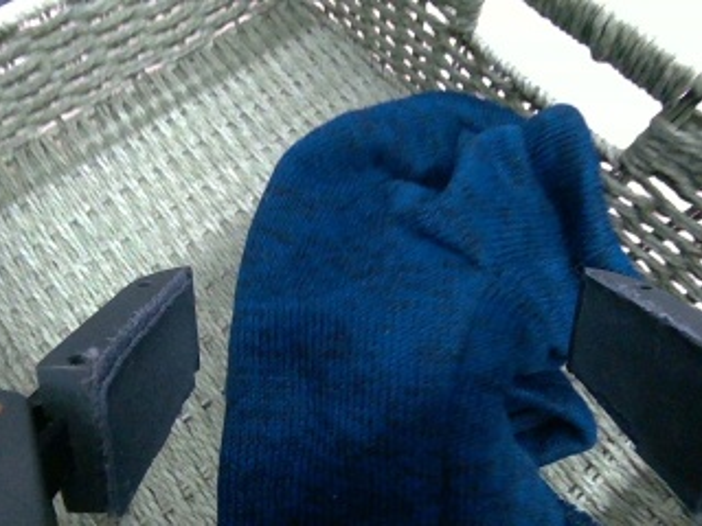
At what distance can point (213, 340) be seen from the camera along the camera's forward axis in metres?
0.228

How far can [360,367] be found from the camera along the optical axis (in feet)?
0.387

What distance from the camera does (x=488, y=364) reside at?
11.9cm

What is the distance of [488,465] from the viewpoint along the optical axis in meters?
0.112

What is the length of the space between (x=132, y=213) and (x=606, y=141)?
22.9cm

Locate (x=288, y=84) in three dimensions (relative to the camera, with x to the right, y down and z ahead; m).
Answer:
(-0.038, -0.108, 0.285)

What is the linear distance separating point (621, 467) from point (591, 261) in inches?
5.08

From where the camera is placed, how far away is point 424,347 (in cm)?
11.8

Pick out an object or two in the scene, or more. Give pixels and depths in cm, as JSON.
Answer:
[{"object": "bunched dark blue knitted garment", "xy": [404, 318], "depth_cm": 12.1}]

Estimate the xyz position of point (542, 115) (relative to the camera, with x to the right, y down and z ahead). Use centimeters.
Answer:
(5.9, -4.6, 14.7)

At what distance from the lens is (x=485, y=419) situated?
116 millimetres

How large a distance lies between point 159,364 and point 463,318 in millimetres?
74

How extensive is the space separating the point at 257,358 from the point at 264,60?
0.227 meters

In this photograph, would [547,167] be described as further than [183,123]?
No

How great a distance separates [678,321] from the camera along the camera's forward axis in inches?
2.87

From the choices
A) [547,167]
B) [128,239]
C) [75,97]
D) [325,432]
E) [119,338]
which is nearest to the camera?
[119,338]

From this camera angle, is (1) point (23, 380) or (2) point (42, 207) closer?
(1) point (23, 380)

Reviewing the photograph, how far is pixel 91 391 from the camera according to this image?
0.062 meters
